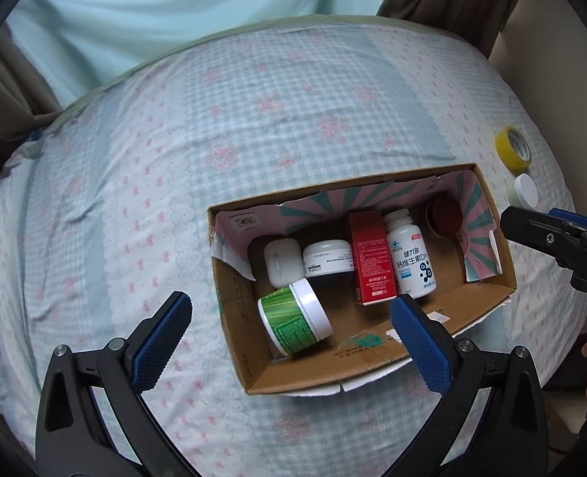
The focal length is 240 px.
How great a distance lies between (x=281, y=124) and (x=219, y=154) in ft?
0.34

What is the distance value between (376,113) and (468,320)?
1.081 feet

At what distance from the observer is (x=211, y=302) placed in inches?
10.87

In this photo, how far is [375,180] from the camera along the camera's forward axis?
0.21 m

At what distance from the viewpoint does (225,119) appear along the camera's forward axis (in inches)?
13.12

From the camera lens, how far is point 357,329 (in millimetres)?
265

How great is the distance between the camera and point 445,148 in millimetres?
320

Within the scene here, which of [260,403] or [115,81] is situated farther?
[115,81]

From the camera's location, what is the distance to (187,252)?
0.29 metres

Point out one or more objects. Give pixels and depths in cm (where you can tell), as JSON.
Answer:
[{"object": "bed", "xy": [253, 107], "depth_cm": 33.7}, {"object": "white lid", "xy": [524, 190]}, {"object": "red-lidded jar", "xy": [443, 219], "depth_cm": 25.7}, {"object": "white vitamin bottle", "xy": [409, 254], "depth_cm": 24.5}, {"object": "yellow tape roll", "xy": [513, 147]}, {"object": "green-labelled jar", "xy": [294, 322], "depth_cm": 20.6}]

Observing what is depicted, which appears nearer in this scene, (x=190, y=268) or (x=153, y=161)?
(x=190, y=268)

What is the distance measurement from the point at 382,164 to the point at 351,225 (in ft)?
0.41

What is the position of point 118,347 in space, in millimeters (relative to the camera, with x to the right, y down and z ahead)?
(-63, 41, 61)

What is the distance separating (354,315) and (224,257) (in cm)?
16.7

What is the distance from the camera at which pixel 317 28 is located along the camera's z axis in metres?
0.39

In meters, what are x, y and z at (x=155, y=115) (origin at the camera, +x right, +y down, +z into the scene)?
(-0.259, -0.228, 0.342)

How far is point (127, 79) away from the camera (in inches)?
14.52

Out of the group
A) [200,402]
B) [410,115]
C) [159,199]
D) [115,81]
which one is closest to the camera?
[200,402]
